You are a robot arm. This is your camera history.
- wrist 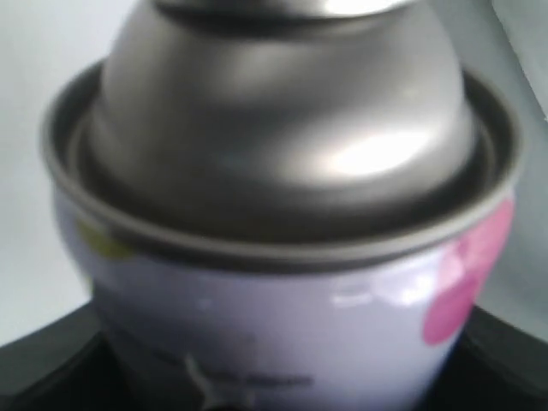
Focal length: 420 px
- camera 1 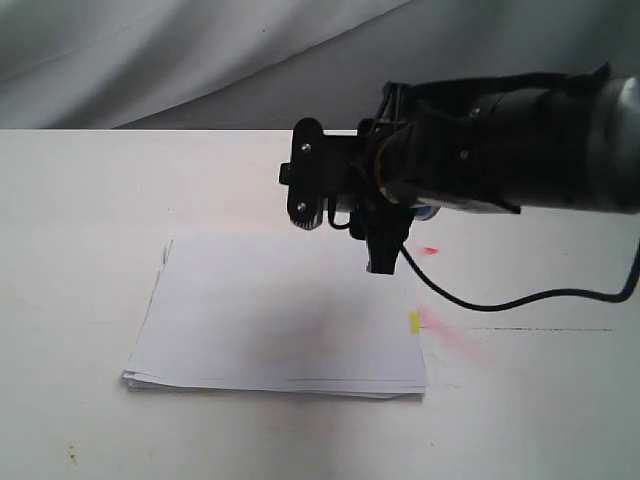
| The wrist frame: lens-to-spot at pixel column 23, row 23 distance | 0.193 m |
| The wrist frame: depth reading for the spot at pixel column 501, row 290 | 0.735 m |
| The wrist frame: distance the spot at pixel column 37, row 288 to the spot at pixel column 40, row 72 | 0.102 m |
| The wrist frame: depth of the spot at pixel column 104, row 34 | 0.217 m |
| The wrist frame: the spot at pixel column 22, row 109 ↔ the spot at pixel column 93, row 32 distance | 0.052 m |
